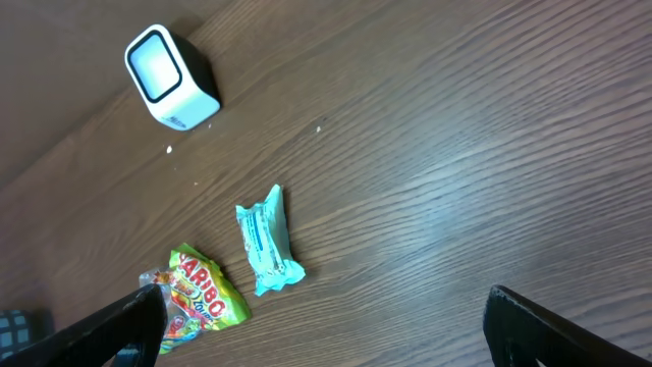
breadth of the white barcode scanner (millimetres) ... 107
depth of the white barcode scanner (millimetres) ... 453
